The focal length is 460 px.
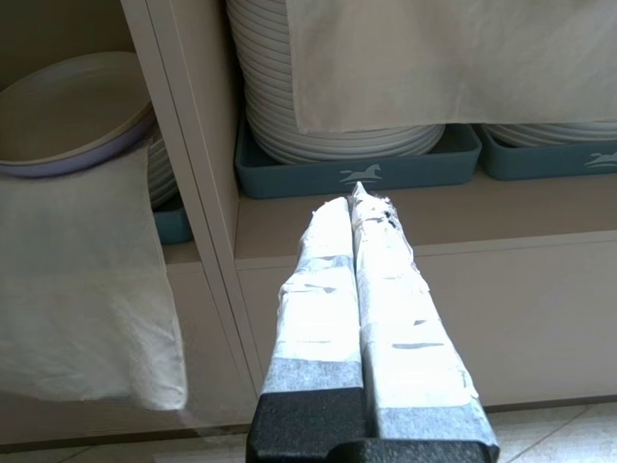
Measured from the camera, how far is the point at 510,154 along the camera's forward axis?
45.6 cm

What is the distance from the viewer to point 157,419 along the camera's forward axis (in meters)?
0.644

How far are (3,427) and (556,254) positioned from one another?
755mm

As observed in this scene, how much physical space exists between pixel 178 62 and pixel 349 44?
0.150 meters

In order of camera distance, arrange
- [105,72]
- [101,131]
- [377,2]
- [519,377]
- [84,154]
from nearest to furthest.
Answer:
[377,2] → [84,154] → [101,131] → [105,72] → [519,377]

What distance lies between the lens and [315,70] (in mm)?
392

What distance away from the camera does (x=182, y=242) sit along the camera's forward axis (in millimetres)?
436

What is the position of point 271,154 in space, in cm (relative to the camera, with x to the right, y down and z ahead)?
(-3.7, -8.0, 47.2)

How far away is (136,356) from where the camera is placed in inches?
18.22

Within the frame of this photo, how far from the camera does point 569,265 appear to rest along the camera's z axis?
0.447 m

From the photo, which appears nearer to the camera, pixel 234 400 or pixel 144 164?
pixel 144 164

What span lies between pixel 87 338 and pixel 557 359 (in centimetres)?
55.2

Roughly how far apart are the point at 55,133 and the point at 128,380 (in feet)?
0.865

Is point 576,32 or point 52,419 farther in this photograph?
point 52,419

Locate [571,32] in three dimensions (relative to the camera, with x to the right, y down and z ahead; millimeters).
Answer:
(214, -162, 366)

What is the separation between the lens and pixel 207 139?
34.9 cm

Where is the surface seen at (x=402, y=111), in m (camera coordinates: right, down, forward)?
(0.088, -0.112, 0.422)

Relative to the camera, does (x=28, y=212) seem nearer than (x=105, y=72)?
Yes

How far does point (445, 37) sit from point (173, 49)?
221 millimetres

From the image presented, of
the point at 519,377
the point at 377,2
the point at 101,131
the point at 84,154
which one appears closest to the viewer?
the point at 377,2

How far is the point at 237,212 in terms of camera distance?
455 mm

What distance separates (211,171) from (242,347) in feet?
0.782

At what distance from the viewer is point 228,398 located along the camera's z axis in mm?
603
